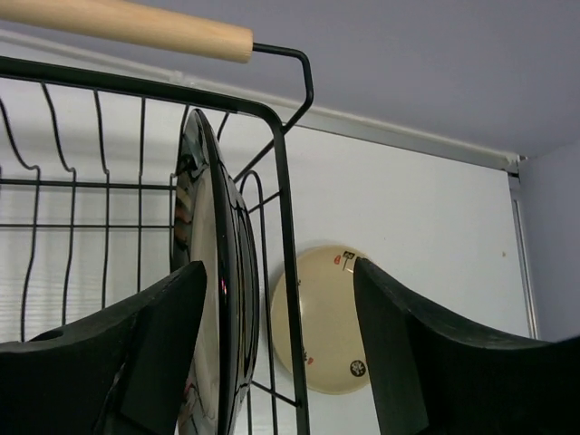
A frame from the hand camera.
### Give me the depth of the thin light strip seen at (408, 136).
The camera is 49.2 centimetres from the thin light strip seen at (408, 136).

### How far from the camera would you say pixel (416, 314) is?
Around 8.5 centimetres.

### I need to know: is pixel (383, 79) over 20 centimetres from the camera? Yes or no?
Yes.

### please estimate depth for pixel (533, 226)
It's 56.5 centimetres away.

